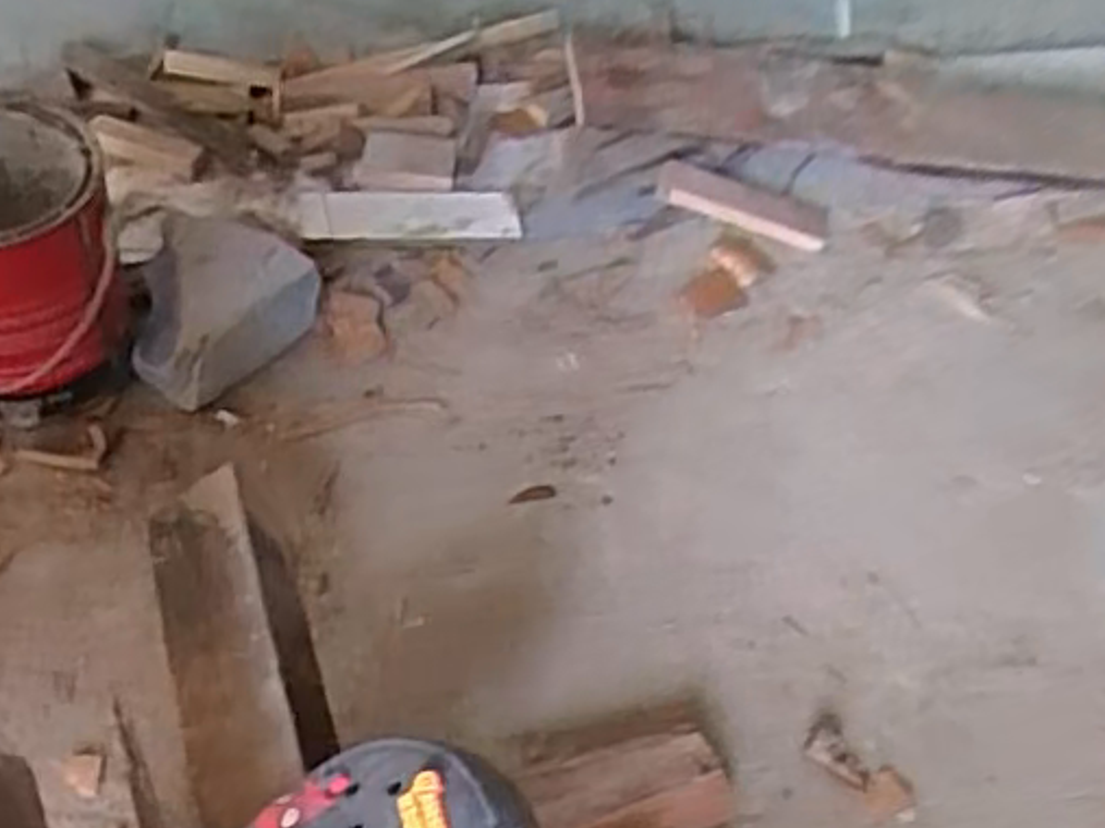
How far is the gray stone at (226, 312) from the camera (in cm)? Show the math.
Opposite edges: (192, 215), (192, 413)
Physical size ≈ 14.3 cm
Size in pixels = 413 - 215 = 198 px
Focal length ≈ 1240 px
Distance from the camera = focal length × physical size / size in pixels = 1240 × 14.3 / 198 = 89.6 cm
